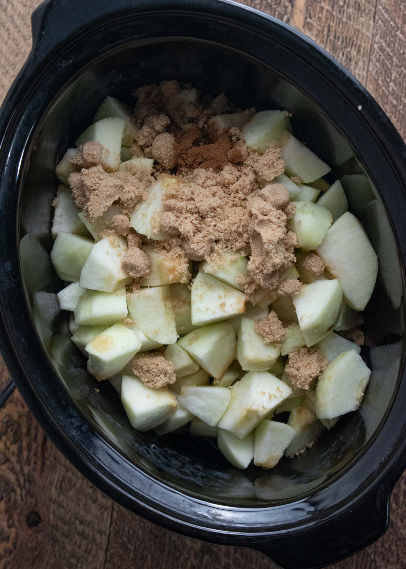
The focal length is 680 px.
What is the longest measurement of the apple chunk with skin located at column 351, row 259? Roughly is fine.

approx. 56 mm

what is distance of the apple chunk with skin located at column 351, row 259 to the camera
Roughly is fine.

approx. 409 mm

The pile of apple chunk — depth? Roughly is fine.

approx. 404 mm

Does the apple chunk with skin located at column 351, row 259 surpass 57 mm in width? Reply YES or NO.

NO

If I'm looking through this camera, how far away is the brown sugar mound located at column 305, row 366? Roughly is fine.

approx. 409 mm

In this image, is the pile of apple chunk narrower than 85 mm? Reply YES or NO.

NO

